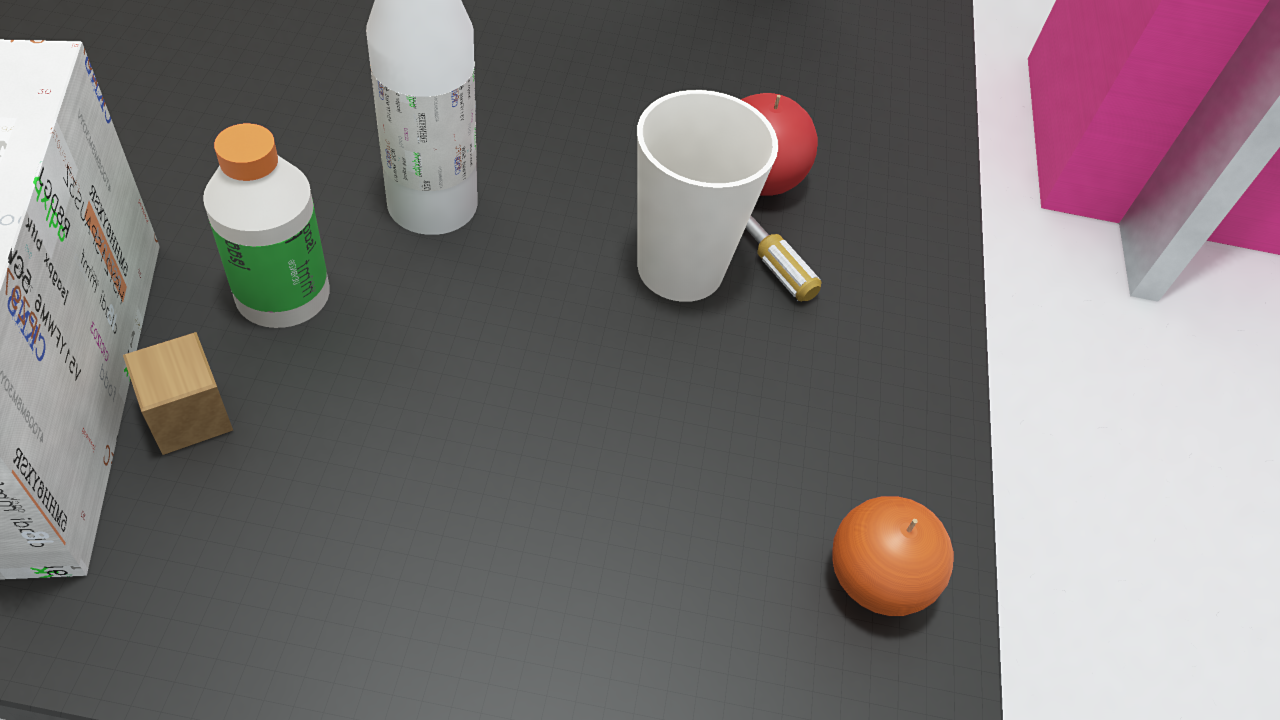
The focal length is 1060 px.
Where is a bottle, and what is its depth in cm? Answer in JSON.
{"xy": [265, 230], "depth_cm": 57.2}
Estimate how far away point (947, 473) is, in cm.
62.7
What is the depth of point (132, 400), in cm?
59.8
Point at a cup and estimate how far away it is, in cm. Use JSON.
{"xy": [691, 211], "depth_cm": 60.5}
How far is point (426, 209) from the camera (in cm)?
67.6
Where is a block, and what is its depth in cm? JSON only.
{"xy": [177, 393], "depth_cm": 55.1}
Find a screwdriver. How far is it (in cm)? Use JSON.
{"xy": [785, 263], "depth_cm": 68.8}
